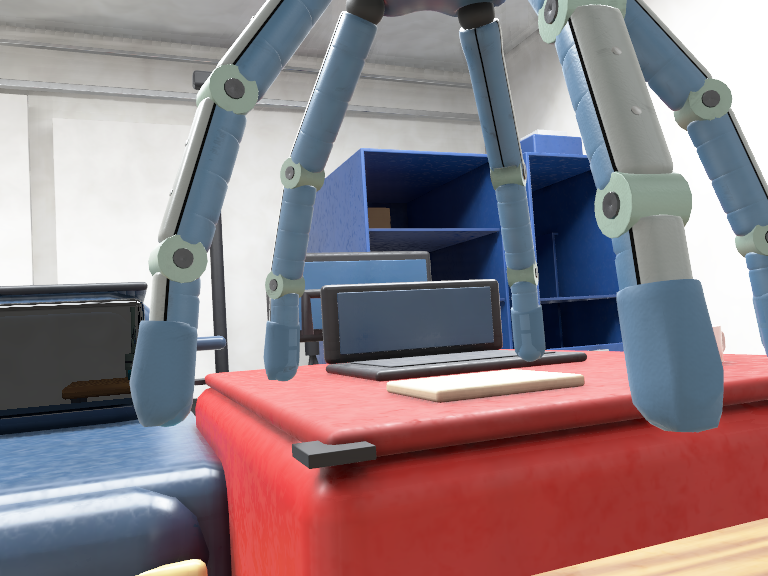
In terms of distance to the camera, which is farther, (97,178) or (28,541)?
(97,178)

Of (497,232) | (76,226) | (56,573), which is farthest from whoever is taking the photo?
(76,226)

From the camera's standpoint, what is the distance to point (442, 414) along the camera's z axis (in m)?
1.024

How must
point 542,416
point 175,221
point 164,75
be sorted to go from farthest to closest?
point 164,75, point 542,416, point 175,221

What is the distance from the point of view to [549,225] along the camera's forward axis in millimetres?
6118

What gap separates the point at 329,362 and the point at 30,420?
131.5 centimetres

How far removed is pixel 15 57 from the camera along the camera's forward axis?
237.16 inches

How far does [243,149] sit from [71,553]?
577.4 centimetres

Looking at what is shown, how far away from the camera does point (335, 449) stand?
0.890 m

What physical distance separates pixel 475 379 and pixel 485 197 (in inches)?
162.90

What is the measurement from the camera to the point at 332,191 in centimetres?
536.7

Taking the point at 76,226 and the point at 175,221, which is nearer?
the point at 175,221

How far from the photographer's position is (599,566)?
74.6 centimetres

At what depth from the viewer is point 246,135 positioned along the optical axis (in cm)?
678.8

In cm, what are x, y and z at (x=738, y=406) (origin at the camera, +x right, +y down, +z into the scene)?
(70.5, 23.6, 125.2)

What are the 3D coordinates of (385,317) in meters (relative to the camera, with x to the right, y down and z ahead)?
(0.005, 0.103, 2.194)

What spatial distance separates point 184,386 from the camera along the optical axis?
156 millimetres

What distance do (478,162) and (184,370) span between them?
17.252 ft

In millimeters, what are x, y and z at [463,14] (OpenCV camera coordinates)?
(32, -109, 251)

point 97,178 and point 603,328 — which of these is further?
point 97,178

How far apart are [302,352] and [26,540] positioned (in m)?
5.395

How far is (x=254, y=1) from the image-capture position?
19.238 ft

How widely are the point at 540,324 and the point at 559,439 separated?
2.734ft
